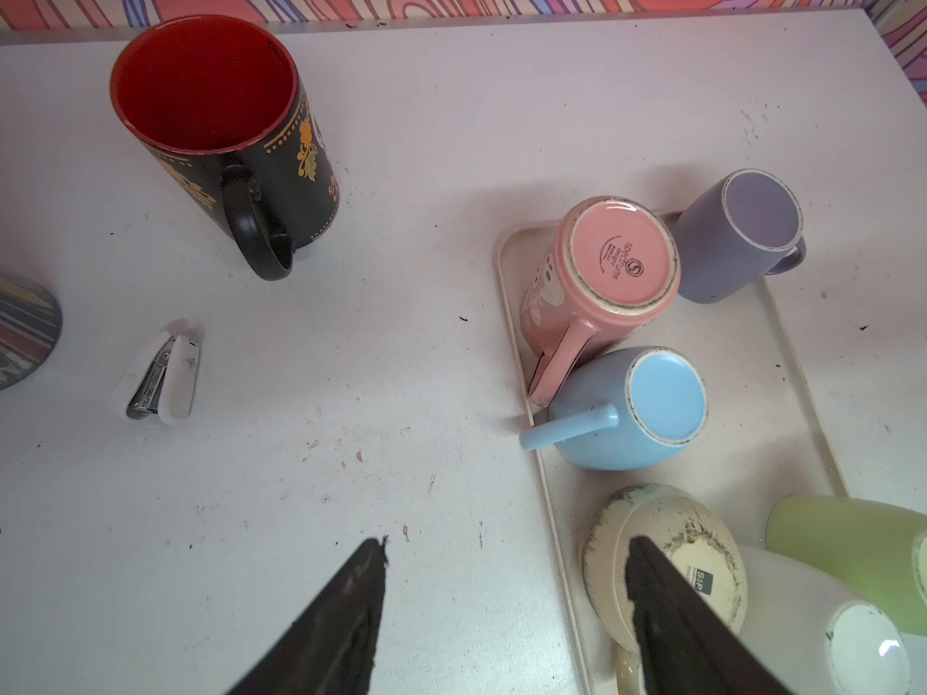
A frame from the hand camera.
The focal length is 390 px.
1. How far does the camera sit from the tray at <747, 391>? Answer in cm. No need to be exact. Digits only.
37
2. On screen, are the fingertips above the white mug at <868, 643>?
yes
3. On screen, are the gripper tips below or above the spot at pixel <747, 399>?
below
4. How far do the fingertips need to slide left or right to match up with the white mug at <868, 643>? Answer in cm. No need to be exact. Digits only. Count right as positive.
+20
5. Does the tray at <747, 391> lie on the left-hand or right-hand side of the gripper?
right
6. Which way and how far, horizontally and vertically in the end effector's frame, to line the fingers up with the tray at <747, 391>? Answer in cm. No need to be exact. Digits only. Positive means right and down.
[+23, +12]
